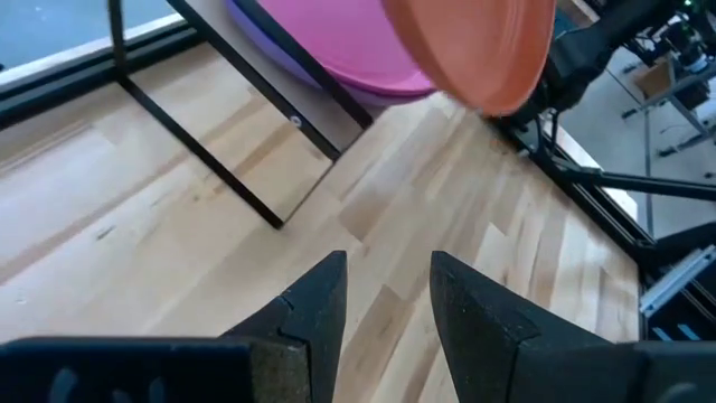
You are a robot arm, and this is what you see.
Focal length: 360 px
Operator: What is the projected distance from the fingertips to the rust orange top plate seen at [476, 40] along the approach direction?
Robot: 0.119 m.
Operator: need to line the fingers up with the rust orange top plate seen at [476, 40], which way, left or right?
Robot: Right.
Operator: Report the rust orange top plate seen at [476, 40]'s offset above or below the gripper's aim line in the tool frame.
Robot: Up 0.072 m.
